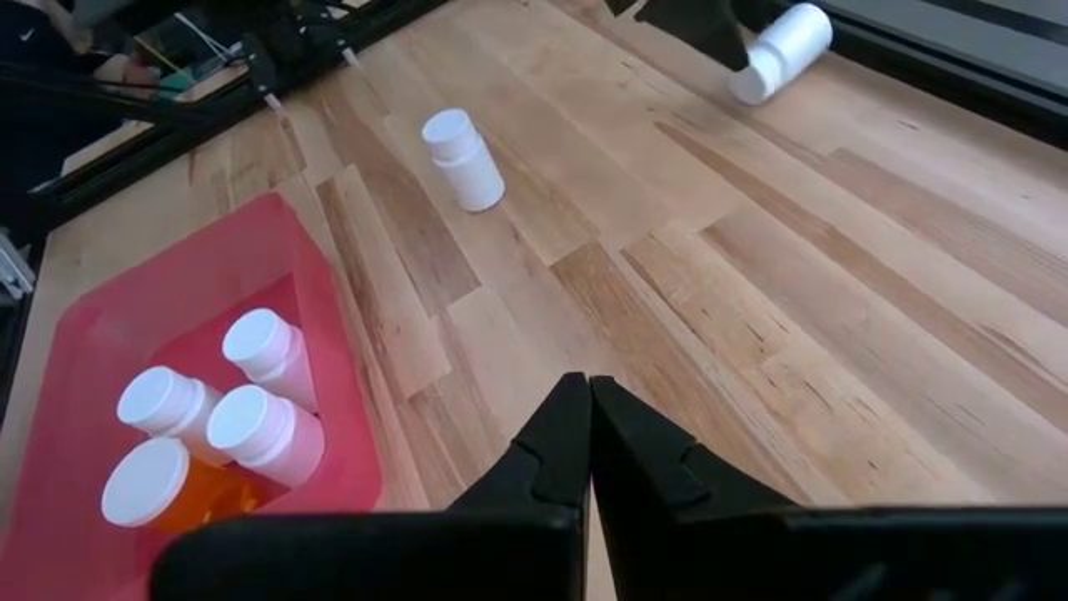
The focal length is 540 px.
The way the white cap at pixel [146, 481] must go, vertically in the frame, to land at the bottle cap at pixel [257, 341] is up.
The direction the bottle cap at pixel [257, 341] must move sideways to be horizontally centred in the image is right.
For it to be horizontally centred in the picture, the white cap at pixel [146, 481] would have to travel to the right.
